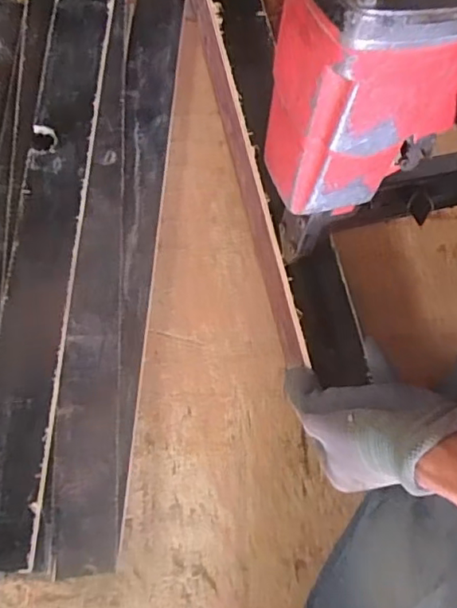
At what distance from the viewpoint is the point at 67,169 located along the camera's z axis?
45.9 centimetres

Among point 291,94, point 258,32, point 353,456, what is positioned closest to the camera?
point 291,94

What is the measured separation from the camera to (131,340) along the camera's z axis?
0.469 meters

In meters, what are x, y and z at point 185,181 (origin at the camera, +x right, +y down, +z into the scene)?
(-0.040, -0.113, 0.510)

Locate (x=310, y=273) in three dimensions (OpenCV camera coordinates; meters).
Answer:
(0.063, -0.024, 0.432)

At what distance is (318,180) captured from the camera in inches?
11.78

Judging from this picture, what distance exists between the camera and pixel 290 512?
46.5 centimetres

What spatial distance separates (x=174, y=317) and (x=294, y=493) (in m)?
0.175

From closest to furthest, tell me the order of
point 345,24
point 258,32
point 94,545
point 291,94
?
point 345,24 → point 291,94 → point 94,545 → point 258,32

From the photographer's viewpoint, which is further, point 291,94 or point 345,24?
point 291,94

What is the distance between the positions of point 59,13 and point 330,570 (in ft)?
1.681

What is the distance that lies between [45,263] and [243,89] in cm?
21.4

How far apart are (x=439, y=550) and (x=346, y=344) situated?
0.490ft

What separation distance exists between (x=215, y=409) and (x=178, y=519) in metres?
0.090

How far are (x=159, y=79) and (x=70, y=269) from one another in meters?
0.188

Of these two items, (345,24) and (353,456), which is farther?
(353,456)

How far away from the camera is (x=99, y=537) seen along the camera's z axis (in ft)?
1.414

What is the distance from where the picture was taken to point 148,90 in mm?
487

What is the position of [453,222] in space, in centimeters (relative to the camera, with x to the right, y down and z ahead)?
(20.6, -7.5, 50.3)

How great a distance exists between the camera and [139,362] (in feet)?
1.552

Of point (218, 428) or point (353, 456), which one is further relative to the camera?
point (218, 428)

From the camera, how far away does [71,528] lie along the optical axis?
42.6 cm

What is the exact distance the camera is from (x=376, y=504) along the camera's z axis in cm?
41.4
